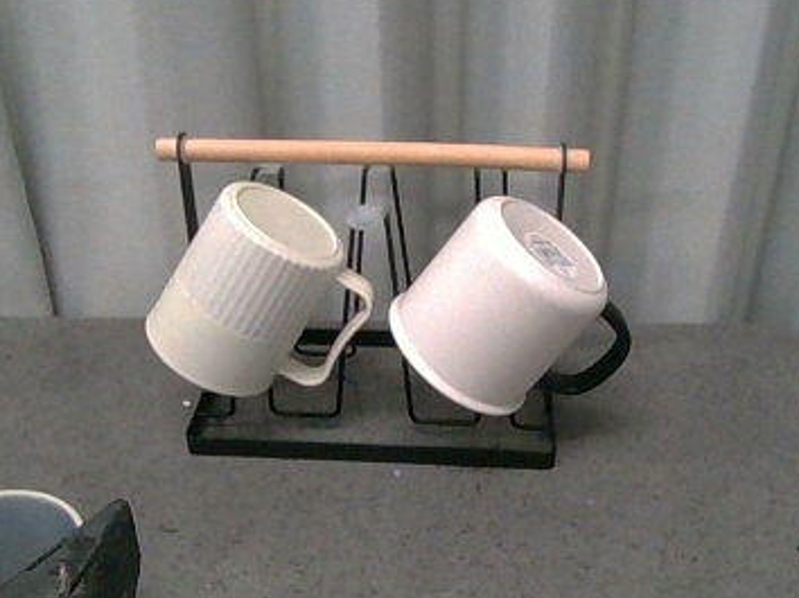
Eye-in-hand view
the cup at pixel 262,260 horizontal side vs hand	left
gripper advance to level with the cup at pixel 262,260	33.8cm
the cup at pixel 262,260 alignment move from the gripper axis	left: 8.8cm, down: 13.3cm
